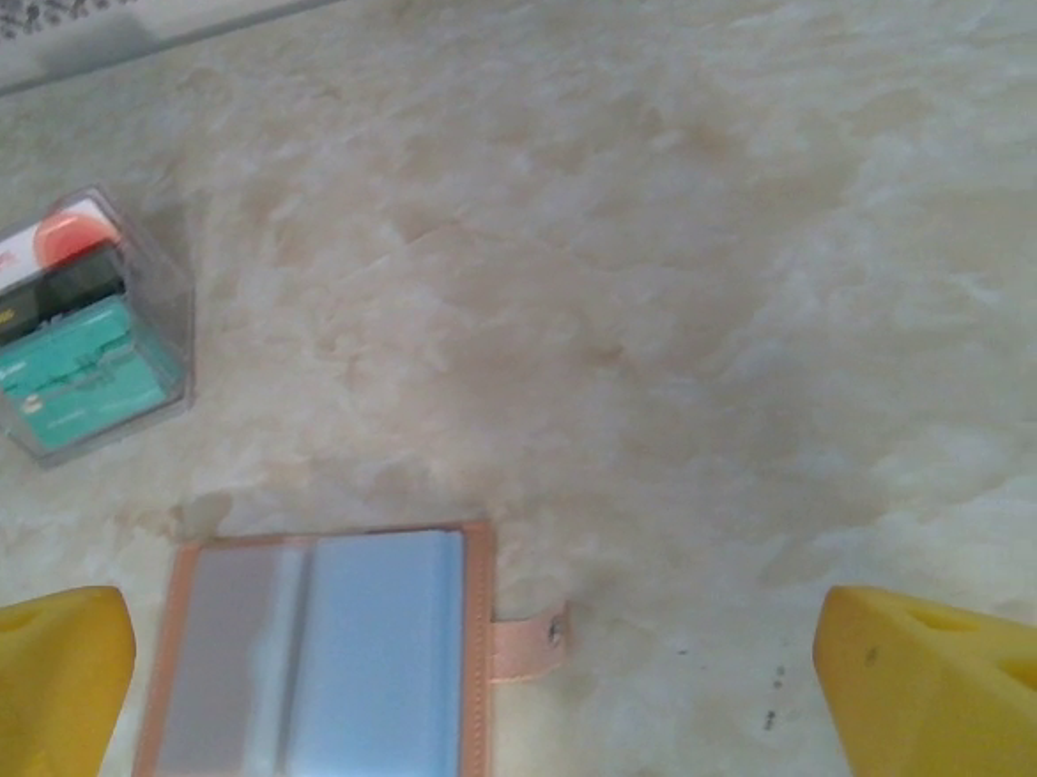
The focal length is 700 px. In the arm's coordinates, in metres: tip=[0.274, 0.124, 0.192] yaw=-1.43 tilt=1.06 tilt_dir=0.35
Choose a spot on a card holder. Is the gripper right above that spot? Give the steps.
Card holder: at (321, 653)
Spot straight below the gripper: (663, 730)
Error right in the picture: about -0.132 m
Error up in the picture: about 0.032 m
Picture right, in the arm's axes = (cos(yaw), sin(yaw)) = (cos(-1.43), sin(-1.43)) = (0.140, -0.990)
Picture up, in the arm's axes = (-sin(yaw), cos(yaw)) = (0.990, 0.140)
Move = error right * picture right + error up * picture up = -0.132 * (0.140, -0.990) + 0.032 * (0.990, 0.140) = (0.013, 0.135) m
Goal = tip + move = (0.274, 0.124) + (0.013, 0.135) = (0.287, 0.259) m
Length of the move = sqrt(0.013^2 + 0.135^2) = 0.136 m
Lined up (within 0.02 m)? 0.136 >= 0.02, so no
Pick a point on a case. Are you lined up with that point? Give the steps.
Case: at (78, 354)
Spot straight below the gripper: (663, 730)
Error right in the picture: about -0.281 m
Error up in the picture: about 0.190 m
Picture right, in the arm's axes = (cos(yaw), sin(yaw)) = (cos(-1.43), sin(-1.43)) = (0.140, -0.990)
Picture up, in the arm's axes = (-sin(yaw), cos(yaw)) = (0.990, 0.140)
Move = error right * picture right + error up * picture up = -0.281 * (0.140, -0.990) + 0.190 * (0.990, 0.140) = (0.149, 0.305) m
Goal = tip + move = (0.274, 0.124) + (0.149, 0.305) = (0.423, 0.429) m
Length of the move = sqrt(0.149^2 + 0.305^2) = 0.339 m
Lined up (within 0.02 m)? 0.339 >= 0.02, so no
